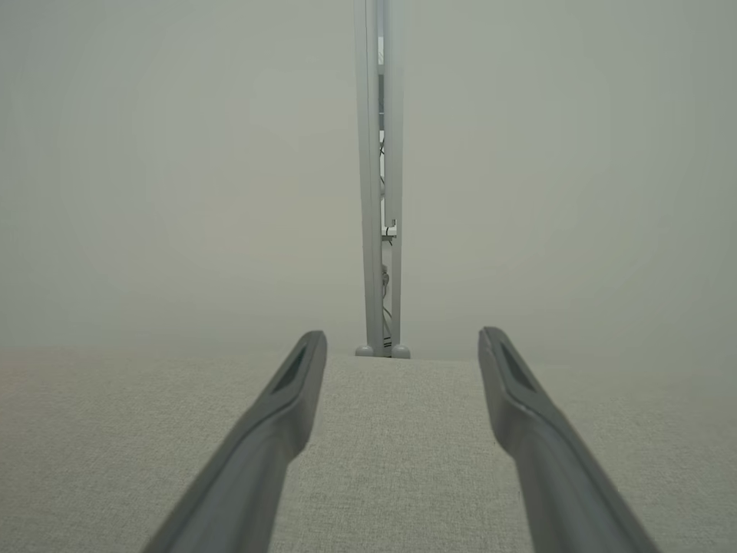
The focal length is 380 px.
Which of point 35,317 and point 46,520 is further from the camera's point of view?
point 35,317

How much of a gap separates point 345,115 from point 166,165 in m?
0.34

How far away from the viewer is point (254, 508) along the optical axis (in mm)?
62

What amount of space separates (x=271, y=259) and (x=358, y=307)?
18.9 cm

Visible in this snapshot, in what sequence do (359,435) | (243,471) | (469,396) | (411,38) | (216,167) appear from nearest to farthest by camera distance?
(243,471)
(359,435)
(469,396)
(411,38)
(216,167)

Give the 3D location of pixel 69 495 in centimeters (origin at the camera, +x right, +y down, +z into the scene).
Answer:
(-21.0, 15.3, 26.0)

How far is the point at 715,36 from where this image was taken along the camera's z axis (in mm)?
535

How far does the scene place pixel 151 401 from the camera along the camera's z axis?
1.241 ft

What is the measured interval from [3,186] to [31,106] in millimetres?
175

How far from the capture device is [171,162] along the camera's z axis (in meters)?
0.73

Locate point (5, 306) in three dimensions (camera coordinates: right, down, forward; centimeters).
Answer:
(-80.2, 6.8, 86.3)

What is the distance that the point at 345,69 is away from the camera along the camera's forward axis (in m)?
0.66

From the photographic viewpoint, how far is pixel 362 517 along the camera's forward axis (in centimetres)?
24.2

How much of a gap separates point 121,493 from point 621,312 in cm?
76.0

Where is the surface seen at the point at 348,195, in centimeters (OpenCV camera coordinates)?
(-3.4, -14.5, 70.0)

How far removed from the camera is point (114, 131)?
0.73 m

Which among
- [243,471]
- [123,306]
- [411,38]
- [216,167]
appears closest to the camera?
[243,471]

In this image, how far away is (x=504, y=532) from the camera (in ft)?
0.75

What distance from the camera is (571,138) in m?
0.61

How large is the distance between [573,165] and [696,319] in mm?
371

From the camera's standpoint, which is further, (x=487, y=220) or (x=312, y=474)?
(x=487, y=220)

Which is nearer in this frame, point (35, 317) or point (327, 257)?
point (327, 257)

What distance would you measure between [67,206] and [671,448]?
3.347ft
